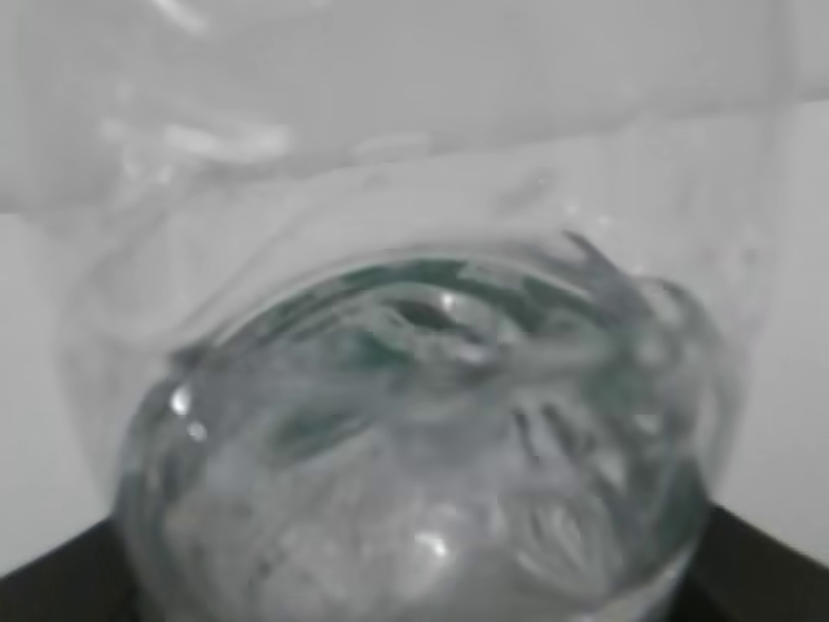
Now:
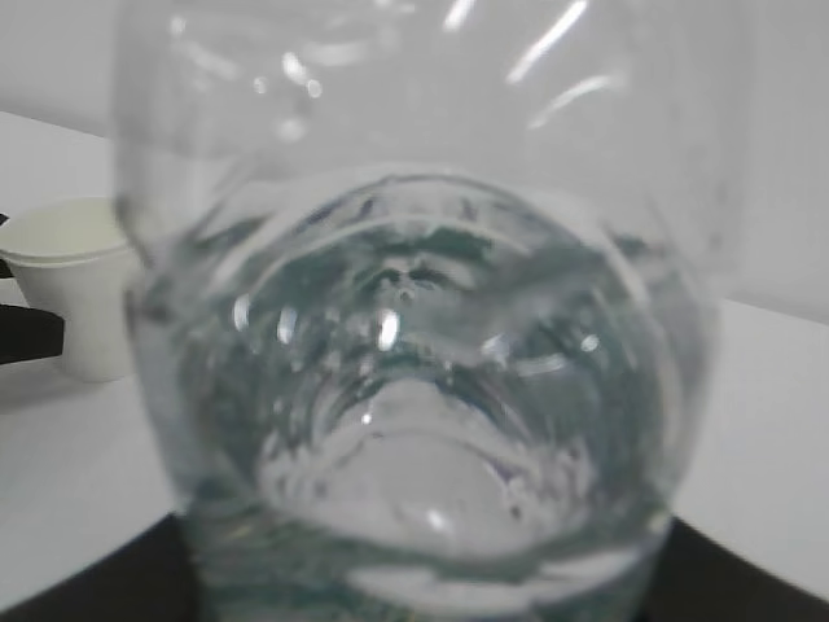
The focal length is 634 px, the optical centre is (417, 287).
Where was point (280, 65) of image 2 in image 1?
out of view
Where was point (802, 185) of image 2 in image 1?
out of view
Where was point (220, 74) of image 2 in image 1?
out of view
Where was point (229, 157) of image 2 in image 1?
out of view
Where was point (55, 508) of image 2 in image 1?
out of view
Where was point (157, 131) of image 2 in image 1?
out of view
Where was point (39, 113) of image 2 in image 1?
out of view
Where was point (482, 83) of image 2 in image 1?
out of view
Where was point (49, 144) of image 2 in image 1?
out of view
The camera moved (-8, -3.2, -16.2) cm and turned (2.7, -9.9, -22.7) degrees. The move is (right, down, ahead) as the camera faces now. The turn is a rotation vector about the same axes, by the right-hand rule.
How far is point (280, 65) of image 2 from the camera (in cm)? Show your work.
Match in image 1: out of view, so can't triangulate
Estimated depth ≈ 36.6 cm
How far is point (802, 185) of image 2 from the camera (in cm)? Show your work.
Match in image 1: out of view, so can't triangulate
Estimated depth ≈ 42.7 cm
